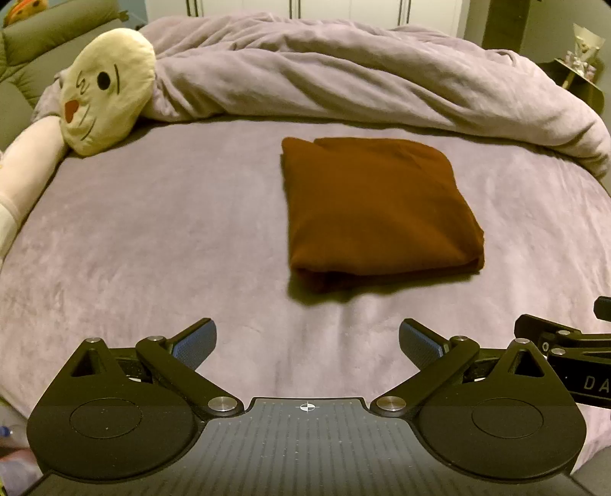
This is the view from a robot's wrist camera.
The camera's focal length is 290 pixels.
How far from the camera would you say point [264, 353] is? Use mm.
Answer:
I'd say 237 millimeters.
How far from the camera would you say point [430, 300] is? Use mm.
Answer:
I'd say 271 millimeters.
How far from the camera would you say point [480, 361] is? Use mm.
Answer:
I'd say 77 millimeters.
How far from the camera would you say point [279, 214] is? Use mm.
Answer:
I'd say 341 millimeters.
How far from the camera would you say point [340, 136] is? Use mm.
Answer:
I'd say 458 millimeters.
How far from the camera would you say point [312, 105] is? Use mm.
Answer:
I'd say 471 millimeters.
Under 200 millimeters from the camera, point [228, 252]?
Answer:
no
